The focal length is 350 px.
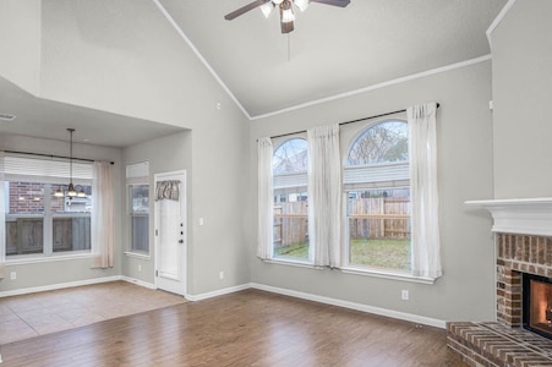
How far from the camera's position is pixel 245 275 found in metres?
6.46

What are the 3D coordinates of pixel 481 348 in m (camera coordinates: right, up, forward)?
(1.80, -1.46, 3.20)

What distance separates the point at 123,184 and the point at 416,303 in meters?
5.93

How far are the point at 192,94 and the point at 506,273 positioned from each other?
188 inches

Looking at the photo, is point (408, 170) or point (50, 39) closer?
point (50, 39)

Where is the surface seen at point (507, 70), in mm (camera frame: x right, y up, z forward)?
(2292, 1123, 3723)

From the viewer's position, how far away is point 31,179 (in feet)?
20.1

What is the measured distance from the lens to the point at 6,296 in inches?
220

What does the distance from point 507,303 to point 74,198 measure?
7.05 m

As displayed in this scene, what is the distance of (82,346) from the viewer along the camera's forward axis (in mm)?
3629

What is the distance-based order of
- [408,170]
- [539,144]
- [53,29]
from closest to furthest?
[539,144] < [53,29] < [408,170]

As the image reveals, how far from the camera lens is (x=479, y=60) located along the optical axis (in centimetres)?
430

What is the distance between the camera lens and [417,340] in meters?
3.97

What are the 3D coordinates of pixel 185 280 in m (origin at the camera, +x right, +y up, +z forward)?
(-1.53, -1.63, 5.71)

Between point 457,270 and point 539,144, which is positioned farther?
point 457,270

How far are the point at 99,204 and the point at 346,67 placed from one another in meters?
5.27

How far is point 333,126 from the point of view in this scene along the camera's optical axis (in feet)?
17.7

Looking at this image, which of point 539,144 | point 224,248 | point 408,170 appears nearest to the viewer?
point 539,144

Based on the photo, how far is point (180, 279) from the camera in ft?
19.1

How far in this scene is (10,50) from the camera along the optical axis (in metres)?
3.34

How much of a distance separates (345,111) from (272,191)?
5.93 feet

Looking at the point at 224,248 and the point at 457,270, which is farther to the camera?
the point at 224,248

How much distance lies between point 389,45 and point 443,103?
97 cm
